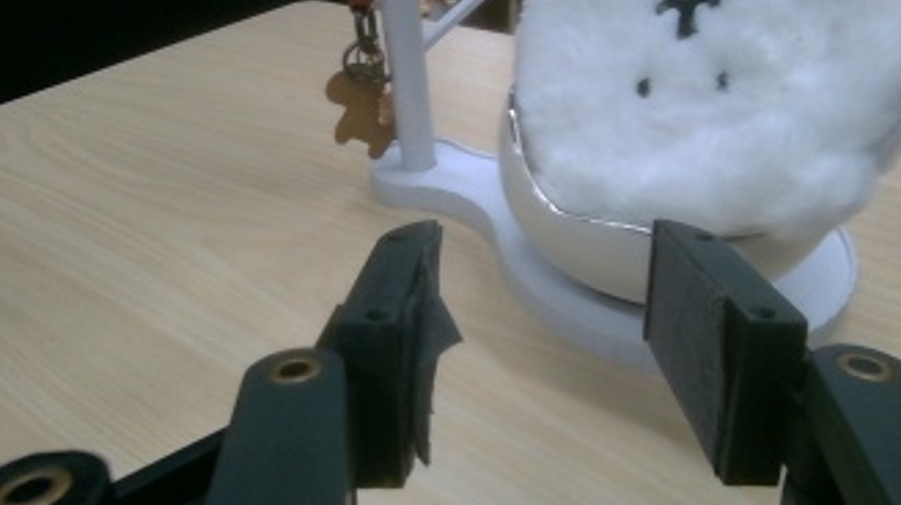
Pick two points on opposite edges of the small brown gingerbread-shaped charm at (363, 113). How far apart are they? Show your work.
Actual size ≈ 2.6 cm
Edge pixels: (342, 118), (391, 108)
Size in pixels = √((391 - 342)² + (118 - 108)²) = 50 px
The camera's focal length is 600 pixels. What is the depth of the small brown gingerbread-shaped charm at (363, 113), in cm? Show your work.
Distance from the camera = focal length · actual size / size in pixels = 600 · 2.6 / 50 = 31.2 cm
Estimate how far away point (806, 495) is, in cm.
6.8
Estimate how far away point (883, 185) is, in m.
0.344
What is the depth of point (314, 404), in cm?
6.2
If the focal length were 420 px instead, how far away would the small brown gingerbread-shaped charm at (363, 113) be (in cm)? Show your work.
Distance from the camera = focal length · actual size / size in pixels = 420 · 2.6 / 50 = 21.8 cm
